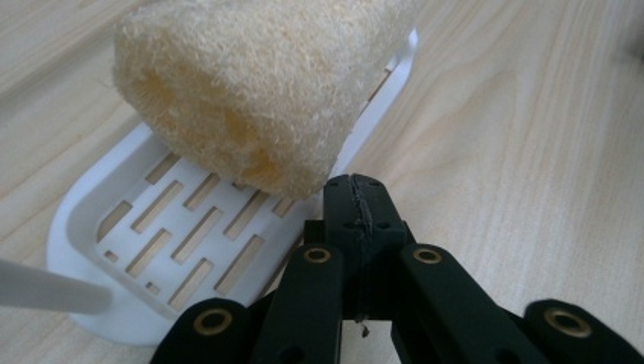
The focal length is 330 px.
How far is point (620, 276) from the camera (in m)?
0.12
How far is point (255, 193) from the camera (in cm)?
12.1
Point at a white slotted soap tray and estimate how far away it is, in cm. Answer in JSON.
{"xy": [173, 237], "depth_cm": 11.2}
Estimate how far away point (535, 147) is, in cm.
14.5
